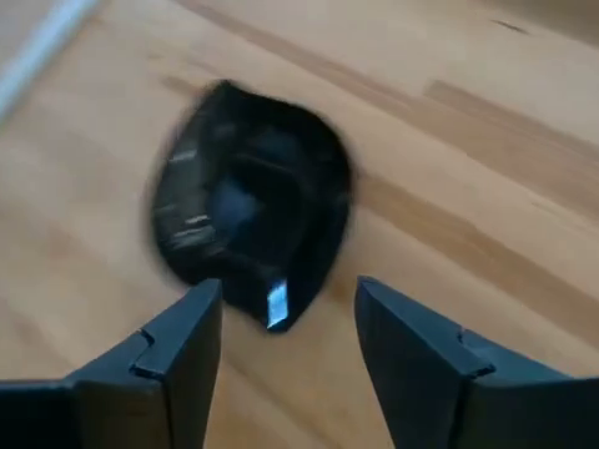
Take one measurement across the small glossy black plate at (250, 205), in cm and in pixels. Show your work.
Physical span ≈ 8.5 cm
Opposite edges: (167, 151), (338, 249)
Apparent span = √((338 - 167)² + (249 - 151)²) = 197 px
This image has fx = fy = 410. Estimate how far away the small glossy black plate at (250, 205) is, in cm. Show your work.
Depth = focal length × physical span / apparent span = 410 × 8.5 / 197 = 17.7 cm
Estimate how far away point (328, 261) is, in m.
0.172
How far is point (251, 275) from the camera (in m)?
0.166
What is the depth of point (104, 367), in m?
0.060
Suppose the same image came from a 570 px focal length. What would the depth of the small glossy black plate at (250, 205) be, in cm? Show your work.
Depth = focal length × physical span / apparent span = 570 × 8.5 / 197 = 24.6 cm
